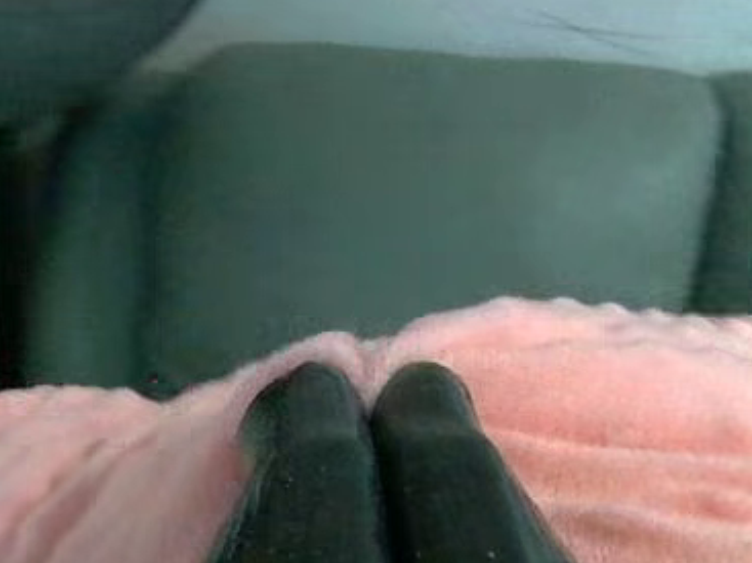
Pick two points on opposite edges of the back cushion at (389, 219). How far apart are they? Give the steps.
Physical span ~ 54.4 cm
Edges: (158, 219), (703, 219)
Span in pixels = 703 - 158 = 545 px
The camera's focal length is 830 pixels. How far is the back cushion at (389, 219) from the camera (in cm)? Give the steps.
Depth = focal length * physical span / span in pixels = 830 * 54.4 / 545 = 82.8 cm
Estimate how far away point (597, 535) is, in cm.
10.3
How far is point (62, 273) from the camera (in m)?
0.888
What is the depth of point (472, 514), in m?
0.066
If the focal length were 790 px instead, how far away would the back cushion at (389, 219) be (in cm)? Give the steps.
Depth = focal length * physical span / span in pixels = 790 * 54.4 / 545 = 78.9 cm
